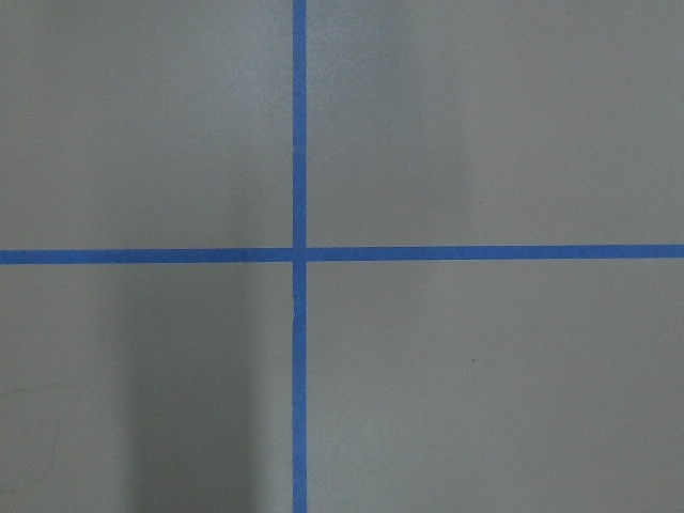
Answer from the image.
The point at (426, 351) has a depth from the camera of 35.6 cm.
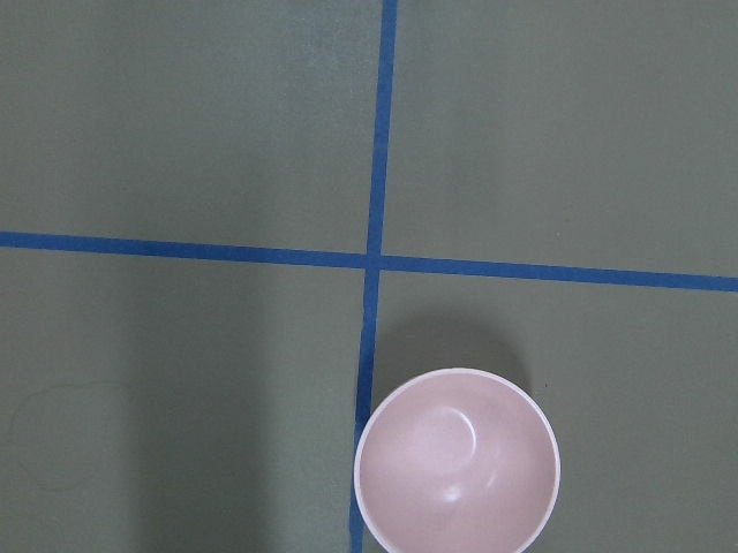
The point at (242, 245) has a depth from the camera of 35.4 cm.
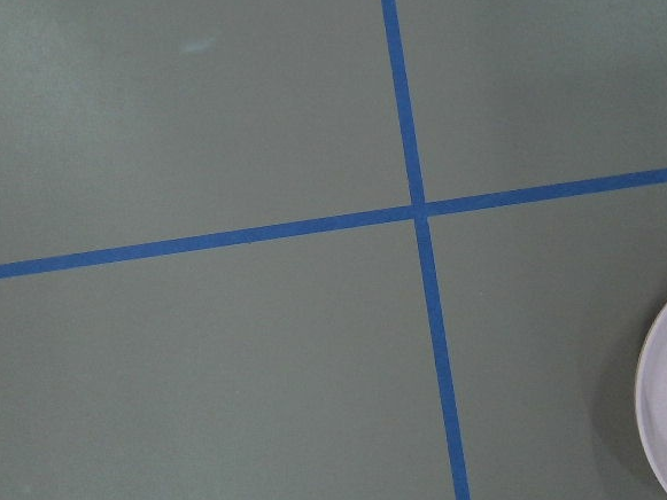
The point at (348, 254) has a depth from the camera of 37.9 cm.
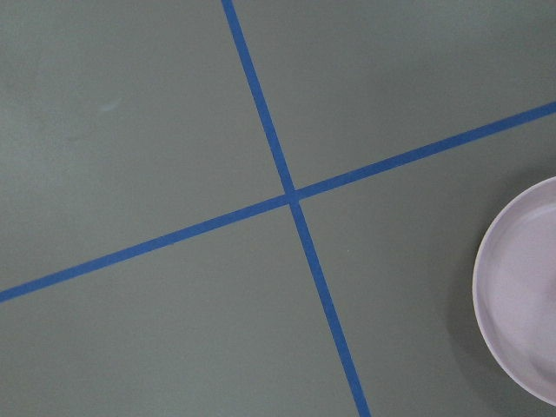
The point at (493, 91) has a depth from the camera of 37.7 cm.
